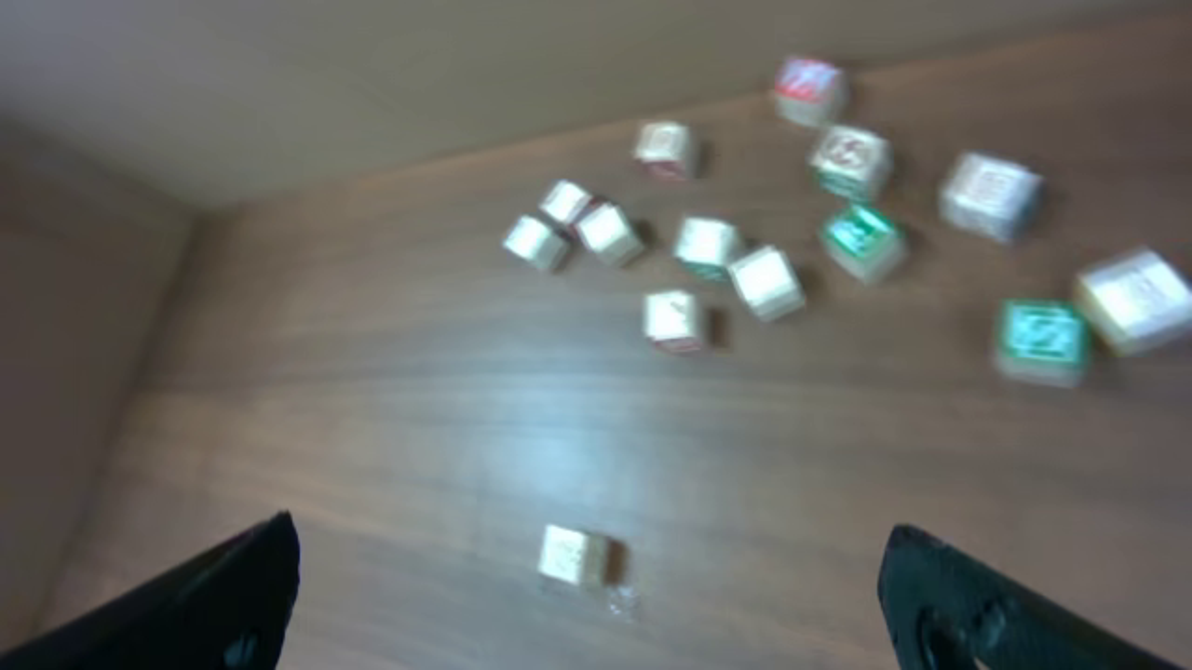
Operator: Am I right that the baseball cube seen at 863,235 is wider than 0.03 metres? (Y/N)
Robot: Y
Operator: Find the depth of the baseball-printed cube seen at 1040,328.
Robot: 29.6 centimetres
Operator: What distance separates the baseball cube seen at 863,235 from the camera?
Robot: 35.7 centimetres
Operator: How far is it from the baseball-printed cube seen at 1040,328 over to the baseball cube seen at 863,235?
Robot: 10.2 centimetres
